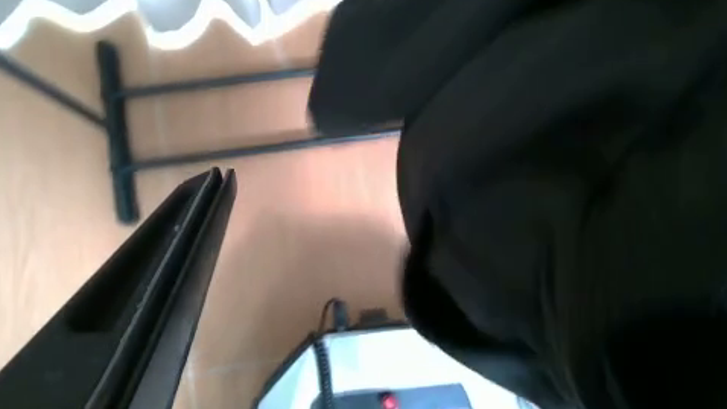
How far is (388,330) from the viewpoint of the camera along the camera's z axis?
32.59 inches

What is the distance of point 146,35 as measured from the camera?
1114mm

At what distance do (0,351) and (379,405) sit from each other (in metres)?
0.75

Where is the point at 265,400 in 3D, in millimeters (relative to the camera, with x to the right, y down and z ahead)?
(-155, 310, 792)

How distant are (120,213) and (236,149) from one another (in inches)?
10.60

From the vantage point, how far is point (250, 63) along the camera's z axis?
1.13 m

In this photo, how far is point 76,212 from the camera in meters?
1.04

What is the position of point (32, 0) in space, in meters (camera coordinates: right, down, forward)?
(-0.665, -0.411, 1.010)

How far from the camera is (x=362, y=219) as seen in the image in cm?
109.6

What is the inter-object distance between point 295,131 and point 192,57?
0.933 feet

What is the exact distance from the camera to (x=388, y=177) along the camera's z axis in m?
1.12

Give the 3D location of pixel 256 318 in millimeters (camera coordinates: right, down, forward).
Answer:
(-222, 236, 1041)

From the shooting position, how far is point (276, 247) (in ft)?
3.51

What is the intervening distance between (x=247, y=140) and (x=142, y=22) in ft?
1.17

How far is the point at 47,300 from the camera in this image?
3.301 feet

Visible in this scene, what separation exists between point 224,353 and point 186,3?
2.414 feet

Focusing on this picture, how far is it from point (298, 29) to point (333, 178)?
14.03 inches

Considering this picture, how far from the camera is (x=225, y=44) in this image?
44.36 inches
